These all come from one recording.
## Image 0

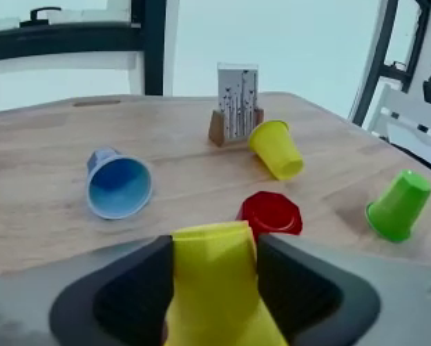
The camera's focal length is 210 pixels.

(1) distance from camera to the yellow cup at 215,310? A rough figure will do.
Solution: ~5 inches
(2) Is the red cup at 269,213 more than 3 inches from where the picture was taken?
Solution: Yep
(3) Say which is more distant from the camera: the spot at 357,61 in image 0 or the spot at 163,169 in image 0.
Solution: The spot at 357,61 in image 0
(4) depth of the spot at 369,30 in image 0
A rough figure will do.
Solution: ~44 inches
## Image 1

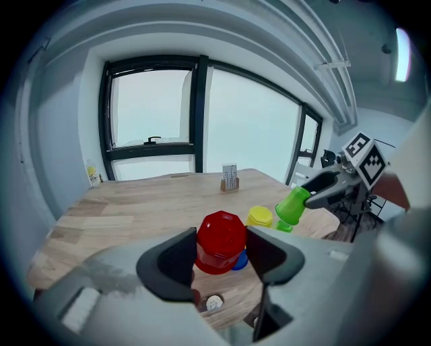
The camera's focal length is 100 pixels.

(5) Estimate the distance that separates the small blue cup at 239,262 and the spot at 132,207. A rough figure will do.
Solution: ~18 inches
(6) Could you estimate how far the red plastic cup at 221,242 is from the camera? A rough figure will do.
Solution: ~3 inches
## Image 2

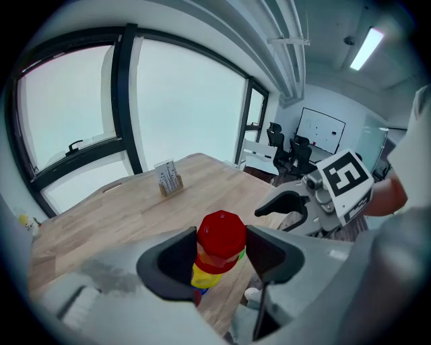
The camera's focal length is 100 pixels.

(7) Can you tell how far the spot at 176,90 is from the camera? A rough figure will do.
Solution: ~28 inches
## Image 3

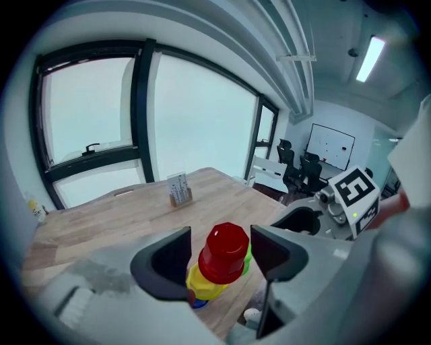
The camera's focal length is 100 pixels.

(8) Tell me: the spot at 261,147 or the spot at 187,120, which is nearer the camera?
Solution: The spot at 187,120
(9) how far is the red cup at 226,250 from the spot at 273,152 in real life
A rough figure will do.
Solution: ~108 inches
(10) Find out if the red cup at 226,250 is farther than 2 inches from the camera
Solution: Yep
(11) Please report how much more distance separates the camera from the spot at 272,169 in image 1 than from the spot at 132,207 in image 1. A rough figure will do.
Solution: ~46 inches
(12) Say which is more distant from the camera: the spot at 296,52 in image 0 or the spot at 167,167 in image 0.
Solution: The spot at 296,52 in image 0
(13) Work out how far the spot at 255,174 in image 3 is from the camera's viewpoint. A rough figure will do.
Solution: ~38 inches
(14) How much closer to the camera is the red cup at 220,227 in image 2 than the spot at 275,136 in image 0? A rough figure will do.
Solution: 8 inches
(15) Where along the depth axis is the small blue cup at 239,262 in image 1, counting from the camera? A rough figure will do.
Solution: ~8 inches
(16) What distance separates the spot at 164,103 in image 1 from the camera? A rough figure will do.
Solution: ~29 inches
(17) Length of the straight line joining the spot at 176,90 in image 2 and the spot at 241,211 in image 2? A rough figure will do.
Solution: ~42 inches
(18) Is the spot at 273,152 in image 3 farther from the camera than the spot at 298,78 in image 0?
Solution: Yep
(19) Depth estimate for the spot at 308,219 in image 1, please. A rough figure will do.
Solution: ~13 inches
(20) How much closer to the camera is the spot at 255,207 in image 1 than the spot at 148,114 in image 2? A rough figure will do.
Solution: 18 inches
